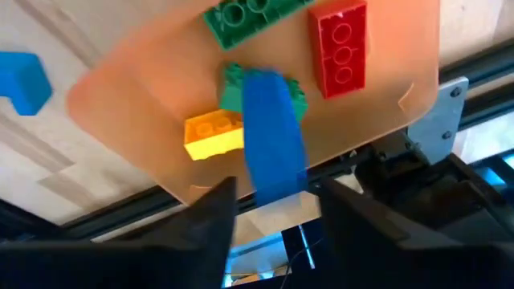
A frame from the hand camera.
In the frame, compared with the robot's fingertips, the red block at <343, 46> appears higher.
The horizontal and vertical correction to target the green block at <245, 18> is 1.7 cm left and 7.0 cm up.
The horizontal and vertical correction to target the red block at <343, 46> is 4.5 cm right and 5.6 cm up.
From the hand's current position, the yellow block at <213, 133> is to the left.
